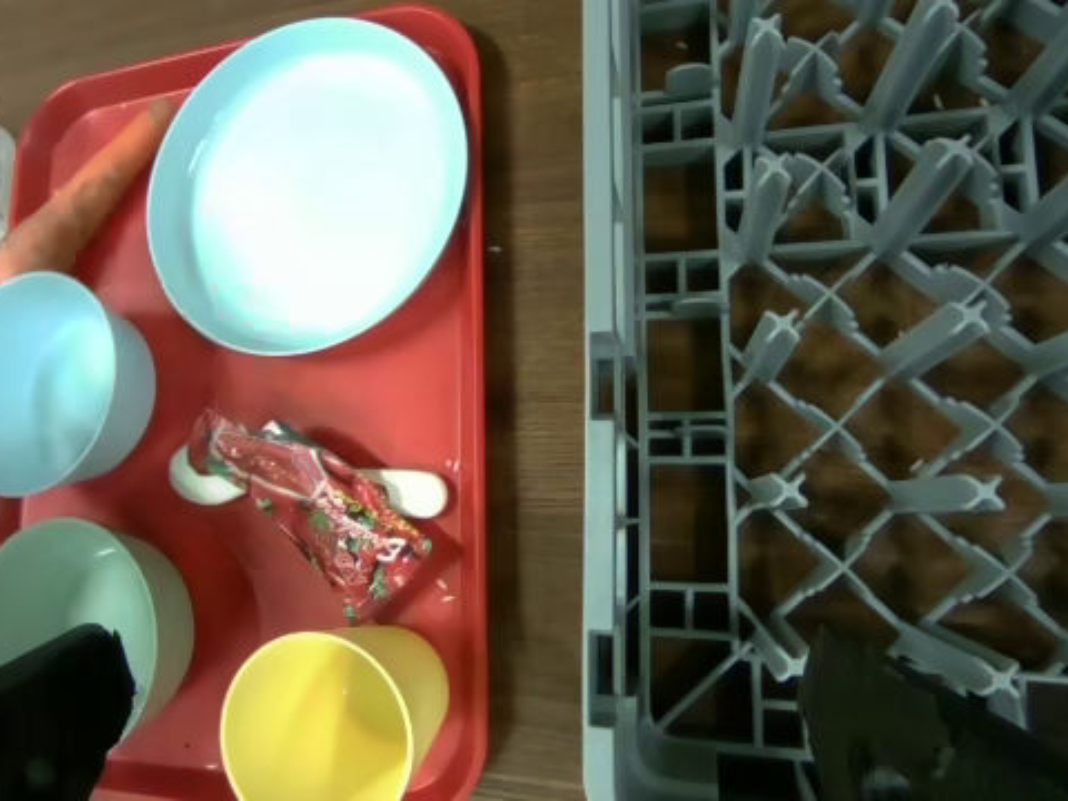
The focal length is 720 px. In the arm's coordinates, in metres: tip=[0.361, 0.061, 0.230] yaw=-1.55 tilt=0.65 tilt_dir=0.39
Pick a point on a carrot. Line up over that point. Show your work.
Carrot: at (78, 190)
Where the gripper would land: (577, 582)
Offset right in the image ~ -0.288 m
Offset up in the image ~ 0.204 m
Image right, in the arm's axes = (cos(yaw), sin(yaw)) = (cos(-1.55), sin(-1.55)) = (0.021, -1.000)
Image up, in the arm's axes = (-sin(yaw), cos(yaw)) = (1.000, 0.021)
Move = offset right * image right + offset up * image up = -0.288 * (0.021, -1.000) + 0.204 * (1.000, 0.021) = (0.198, 0.292) m
Target = tip + move = (0.361, 0.061) + (0.198, 0.292) = (0.559, 0.353) m
Length of the move = sqrt(0.198**2 + 0.292**2) = 0.353 m
Lined up to begin with (within 0.02 m)? 0.353 >= 0.02, so no
